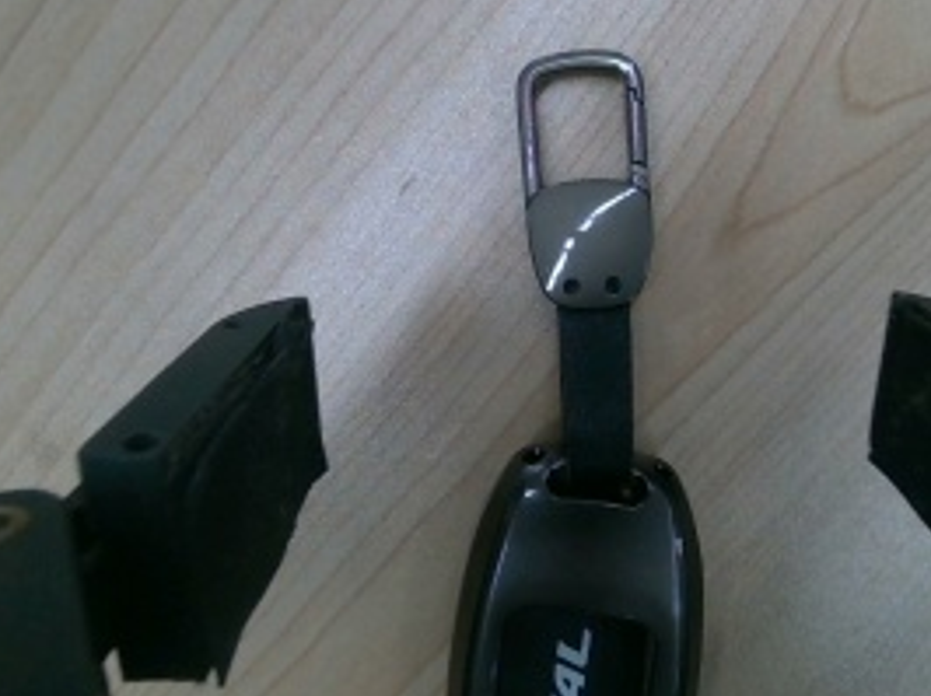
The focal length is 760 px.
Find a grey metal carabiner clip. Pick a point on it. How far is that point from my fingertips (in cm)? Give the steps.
Where the fingertips would meet: at (583, 348), depth ≈ 11.4 cm
Grey metal carabiner clip: at (586, 215), depth ≈ 12.6 cm
Forward = object depth − fingertip depth = 12.6 − 11.4 = 1.2 cm
Right of the fingertips ≈ 0.2 cm
Down from the fingertips ≈ -2.1 cm
Distance = √(forward² + right² + down²) = √(1.2² + 0.2² + (-2.1)²) = 2.4 cm
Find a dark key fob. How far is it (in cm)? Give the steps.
Location: (582, 589)
Edge pixels: (467, 582), (701, 582)
Size in pixels = 701 − 467 = 234 px
Actual size ≈ 3.9 cm
Distance = focal length × actual size ÷ size in pixels = 760 × 3.9 ÷ 234 = 12.7 cm
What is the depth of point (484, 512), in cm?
13.3
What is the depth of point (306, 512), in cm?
14.3
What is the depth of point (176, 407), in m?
0.071
